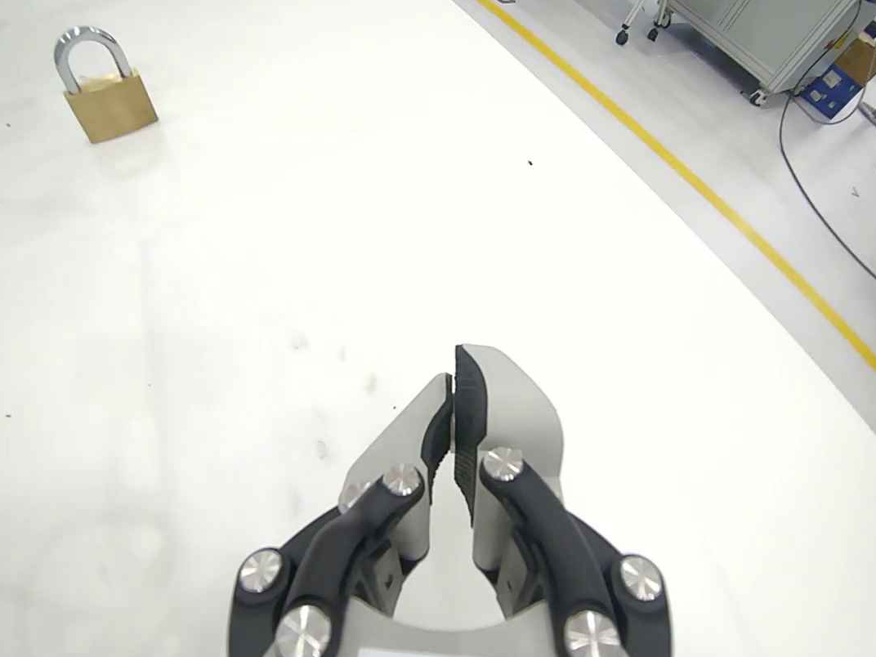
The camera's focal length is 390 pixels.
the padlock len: 0.062 meters
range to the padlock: 0.217 meters
